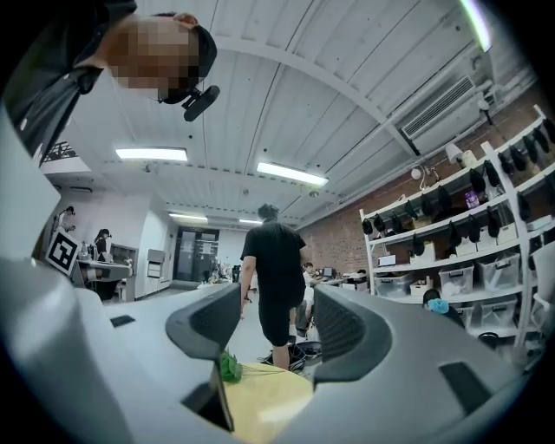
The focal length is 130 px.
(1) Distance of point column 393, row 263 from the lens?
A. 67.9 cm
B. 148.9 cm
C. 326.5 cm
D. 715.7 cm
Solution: B
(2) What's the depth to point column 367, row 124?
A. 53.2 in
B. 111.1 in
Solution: A
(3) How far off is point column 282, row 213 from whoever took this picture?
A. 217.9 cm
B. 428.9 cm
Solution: B
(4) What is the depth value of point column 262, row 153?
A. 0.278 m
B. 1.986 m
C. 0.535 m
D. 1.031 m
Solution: B
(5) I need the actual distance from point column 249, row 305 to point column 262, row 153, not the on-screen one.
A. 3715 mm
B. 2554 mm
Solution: A
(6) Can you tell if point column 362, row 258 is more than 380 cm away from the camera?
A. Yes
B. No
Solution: B
